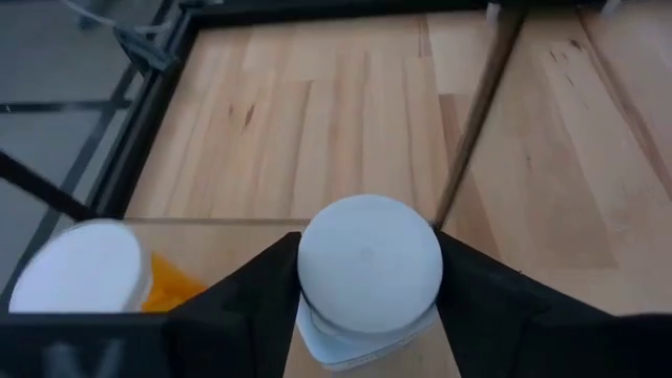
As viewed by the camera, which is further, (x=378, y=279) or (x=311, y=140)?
(x=311, y=140)

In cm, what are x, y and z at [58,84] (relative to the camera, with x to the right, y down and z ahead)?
(-141.4, -54.4, 169.7)

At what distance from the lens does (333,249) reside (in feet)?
0.288

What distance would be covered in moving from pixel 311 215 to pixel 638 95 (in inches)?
10.40

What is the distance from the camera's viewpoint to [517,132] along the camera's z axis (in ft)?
0.822

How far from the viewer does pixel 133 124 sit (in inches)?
11.00

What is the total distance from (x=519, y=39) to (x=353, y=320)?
316 mm

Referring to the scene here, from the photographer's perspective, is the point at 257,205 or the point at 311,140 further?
the point at 311,140

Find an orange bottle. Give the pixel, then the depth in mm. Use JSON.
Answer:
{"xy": [88, 275], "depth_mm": 106}

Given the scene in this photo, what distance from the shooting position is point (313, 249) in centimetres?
8.8

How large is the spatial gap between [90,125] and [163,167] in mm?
1619

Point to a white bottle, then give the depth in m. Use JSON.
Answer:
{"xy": [370, 261], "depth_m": 0.086}

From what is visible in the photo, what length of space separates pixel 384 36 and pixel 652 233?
10.07 inches

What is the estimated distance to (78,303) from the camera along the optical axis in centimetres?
10.3

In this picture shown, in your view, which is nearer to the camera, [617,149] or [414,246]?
[414,246]

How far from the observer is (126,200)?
25.4cm

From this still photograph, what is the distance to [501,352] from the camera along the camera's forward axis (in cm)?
6.7

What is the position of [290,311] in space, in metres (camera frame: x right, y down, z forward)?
(-0.012, 0.030, 0.086)

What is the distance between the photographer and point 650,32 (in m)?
0.287
